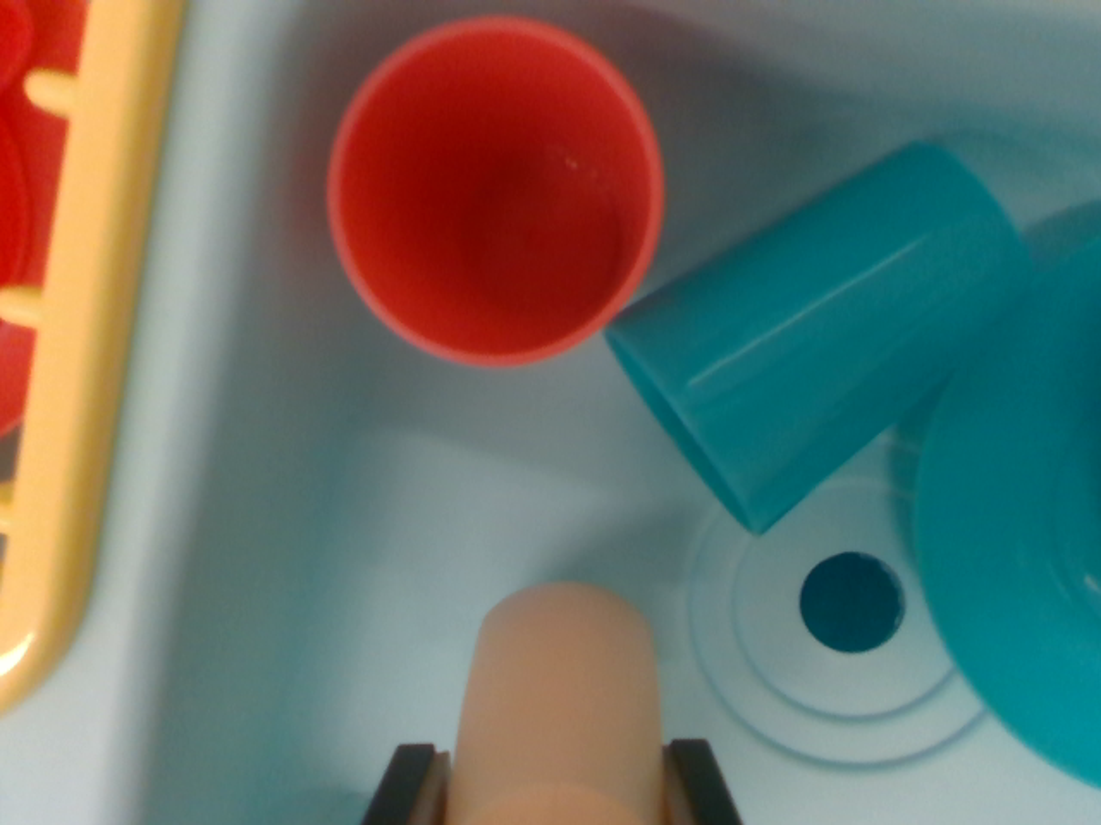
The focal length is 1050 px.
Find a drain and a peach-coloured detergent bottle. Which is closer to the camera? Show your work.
Drain: at (852, 602), depth ≈ 19.0 cm
Peach-coloured detergent bottle: at (559, 705), depth ≈ 13.7 cm
Comparison: 13.7 < 19.0
Closer: peach-coloured detergent bottle
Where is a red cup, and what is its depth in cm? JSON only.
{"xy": [496, 186], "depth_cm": 17.8}
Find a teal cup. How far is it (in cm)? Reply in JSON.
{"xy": [818, 336], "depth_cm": 15.6}
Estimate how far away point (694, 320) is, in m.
0.158
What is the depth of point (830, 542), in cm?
18.9
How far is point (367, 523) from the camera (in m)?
0.188
